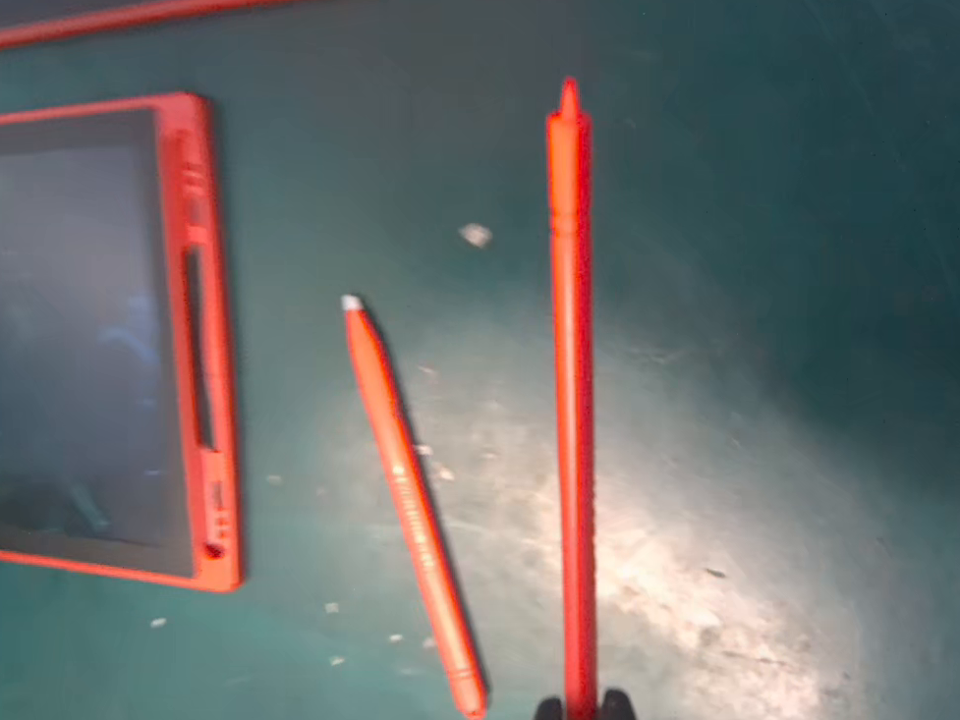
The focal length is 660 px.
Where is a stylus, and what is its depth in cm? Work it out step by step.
Location: (362, 336)
Opposite edges: (350, 294), (477, 719)
Size in pixels = √((477 - 350)² + (719 - 294)²) = 444 px
Actual size ≈ 11.8 cm
Distance from the camera = focal length × actual size / size in pixels = 660 × 11.8 / 444 = 17.5 cm
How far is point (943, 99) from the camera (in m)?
0.141
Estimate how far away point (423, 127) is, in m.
0.176
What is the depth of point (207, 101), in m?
0.194
